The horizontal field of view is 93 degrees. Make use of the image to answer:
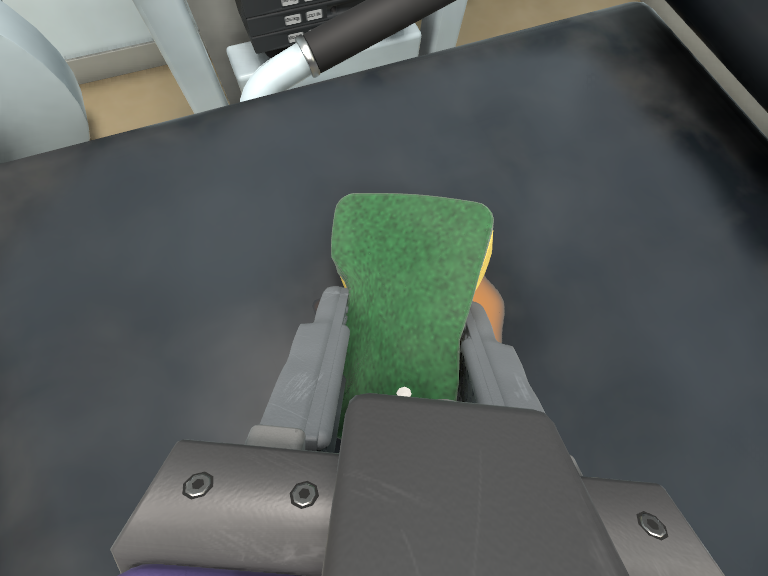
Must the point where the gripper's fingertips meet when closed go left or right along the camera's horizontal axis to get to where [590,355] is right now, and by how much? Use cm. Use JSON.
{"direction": "right", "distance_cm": 9.1}

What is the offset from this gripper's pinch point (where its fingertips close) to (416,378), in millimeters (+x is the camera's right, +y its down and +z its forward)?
(4, 17, -31)

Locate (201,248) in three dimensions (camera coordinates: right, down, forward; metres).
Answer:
(-0.089, -0.019, 0.177)

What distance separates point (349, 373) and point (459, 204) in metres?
0.08

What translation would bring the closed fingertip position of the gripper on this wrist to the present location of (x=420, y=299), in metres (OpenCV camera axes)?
(0.006, -0.010, -0.025)

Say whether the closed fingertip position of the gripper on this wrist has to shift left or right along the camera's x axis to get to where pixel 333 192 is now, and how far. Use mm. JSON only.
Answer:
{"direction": "left", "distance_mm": 34}

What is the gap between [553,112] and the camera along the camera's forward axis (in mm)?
220

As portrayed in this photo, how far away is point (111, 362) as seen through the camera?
158mm

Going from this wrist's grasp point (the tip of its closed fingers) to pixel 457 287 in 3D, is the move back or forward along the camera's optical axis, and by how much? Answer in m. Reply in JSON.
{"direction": "back", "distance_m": 0.027}

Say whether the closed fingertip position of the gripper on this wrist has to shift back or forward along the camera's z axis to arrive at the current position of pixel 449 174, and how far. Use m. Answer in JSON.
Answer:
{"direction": "forward", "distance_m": 0.044}

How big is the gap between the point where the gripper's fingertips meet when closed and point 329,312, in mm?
38

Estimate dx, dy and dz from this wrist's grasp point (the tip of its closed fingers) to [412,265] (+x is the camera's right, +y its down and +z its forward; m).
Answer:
(0.004, -0.023, -0.020)

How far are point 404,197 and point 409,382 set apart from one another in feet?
0.24

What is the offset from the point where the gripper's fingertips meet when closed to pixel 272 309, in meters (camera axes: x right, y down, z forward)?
(-0.059, -0.004, 0.012)

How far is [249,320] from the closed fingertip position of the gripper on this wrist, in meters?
0.07

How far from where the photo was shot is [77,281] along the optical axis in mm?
168

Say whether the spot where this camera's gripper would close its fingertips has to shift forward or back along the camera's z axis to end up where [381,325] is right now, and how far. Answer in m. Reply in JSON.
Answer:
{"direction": "back", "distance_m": 0.022}

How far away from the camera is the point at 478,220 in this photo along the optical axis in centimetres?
13.6

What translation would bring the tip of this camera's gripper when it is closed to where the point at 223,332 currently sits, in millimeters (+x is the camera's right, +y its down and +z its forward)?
(-80, 6, 8)

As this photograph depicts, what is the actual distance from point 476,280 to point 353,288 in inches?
1.84
